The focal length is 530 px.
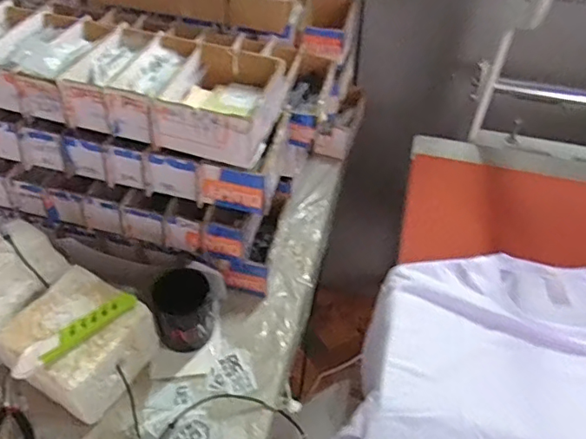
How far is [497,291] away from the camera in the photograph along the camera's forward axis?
0.689m

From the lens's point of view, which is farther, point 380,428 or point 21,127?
point 21,127

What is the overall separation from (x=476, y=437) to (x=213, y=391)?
0.341 meters

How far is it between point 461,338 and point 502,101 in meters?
0.585

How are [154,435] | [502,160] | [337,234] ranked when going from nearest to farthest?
[154,435], [502,160], [337,234]

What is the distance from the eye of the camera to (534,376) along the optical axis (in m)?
0.615

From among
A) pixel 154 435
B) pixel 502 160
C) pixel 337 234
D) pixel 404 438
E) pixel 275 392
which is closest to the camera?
pixel 404 438

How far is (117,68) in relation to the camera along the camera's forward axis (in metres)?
0.720

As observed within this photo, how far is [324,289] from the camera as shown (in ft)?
5.393

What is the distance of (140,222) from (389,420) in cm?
42.7

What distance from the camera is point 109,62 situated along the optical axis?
727 millimetres

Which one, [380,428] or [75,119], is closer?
[380,428]

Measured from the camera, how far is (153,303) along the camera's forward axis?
27.26 inches

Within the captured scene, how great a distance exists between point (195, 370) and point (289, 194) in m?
0.339

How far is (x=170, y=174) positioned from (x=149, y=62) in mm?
162

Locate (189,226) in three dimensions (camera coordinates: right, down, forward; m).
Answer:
(-0.147, 0.010, 0.743)

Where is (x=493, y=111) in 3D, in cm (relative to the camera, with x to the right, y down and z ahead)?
(40.6, -21.9, 107.9)

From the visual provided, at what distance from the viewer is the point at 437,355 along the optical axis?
0.628 meters

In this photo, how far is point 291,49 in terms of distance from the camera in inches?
35.54

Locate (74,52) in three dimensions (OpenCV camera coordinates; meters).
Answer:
(-0.305, -0.233, 0.725)

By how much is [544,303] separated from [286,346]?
35.4 centimetres

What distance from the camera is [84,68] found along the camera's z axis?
716 mm
